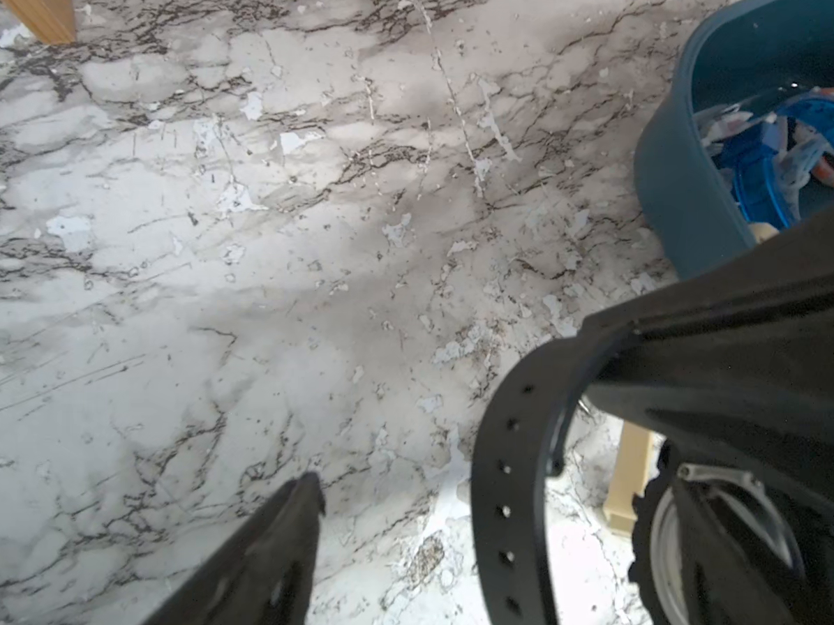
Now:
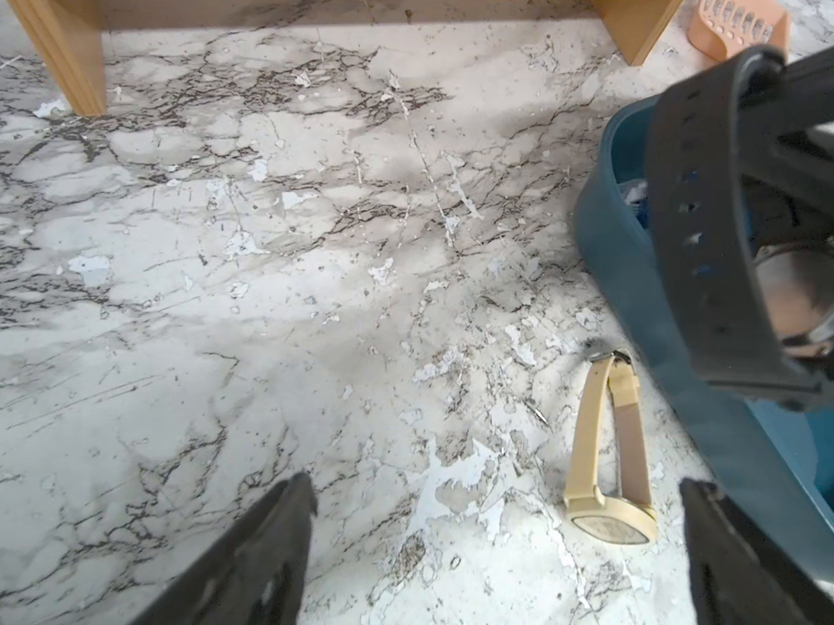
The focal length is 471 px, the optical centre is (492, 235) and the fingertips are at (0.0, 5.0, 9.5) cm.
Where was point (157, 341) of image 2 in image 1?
[147, 315]
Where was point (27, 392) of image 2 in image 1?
[14, 372]
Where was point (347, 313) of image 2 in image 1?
[358, 281]
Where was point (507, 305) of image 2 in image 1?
[546, 270]
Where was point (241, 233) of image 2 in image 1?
[234, 185]
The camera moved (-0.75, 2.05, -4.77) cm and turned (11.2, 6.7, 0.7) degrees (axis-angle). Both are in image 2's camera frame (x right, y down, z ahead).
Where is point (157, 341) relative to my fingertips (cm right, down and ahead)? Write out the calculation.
Match in image 1: (147, 315)
Lens distortion: small
With the camera's turn undone = (147, 315) rotated by (-11.2, -6.7, -0.7) degrees = (31, 434)
Shift in x = 31 - 157 = -126 px
Pixels from centre = 31 - 492 = -461 px
Depth = (focal length × move right - pixels from centre × move ahead) / shift = (471 × (-0.75) - (-461) × (-4.77)) / (-126) = (-353.25 - 2198.97) / (-126) = -2552.22 / (-126) = 20.3 cm
Right of the camera ≈ -14.6 cm
Down from the camera ≈ 4.2 cm
From the fingertips = (right, down, depth) - fingertips = (-14.6, 4.2, 20.3) - (0.0, 5.0, 9.5) = (-14.6, -0.8, 10.8) cm
Between the fingers? no
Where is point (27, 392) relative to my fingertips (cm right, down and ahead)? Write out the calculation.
Match in image 1: (14, 372)
Lens distortion: small
With the camera's turn undone = (14, 372) rotated by (-11.2, -6.7, -0.7) degrees = (-166, 518)
Shift in x = -166 - 27 = -193 px
Pixels from centre = -166 - 492 = -658 px
Depth = (focal length × move right - pixels from centre × move ahead) / shift = (471 × (-0.75) - (-658) × (-4.77)) / (-193) = (-353.25 - 3138.66) / (-193) = -3491.91 / (-193) = 18.1 cm
Right of the camera ≈ -18.0 cm
Down from the camera ≈ 5.6 cm
From the fingertips = (right, down, depth) - fingertips = (-18.0, 5.6, 18.1) - (0.0, 5.0, 9.5) = (-18.0, 0.6, 8.6) cm
Between the fingers? no
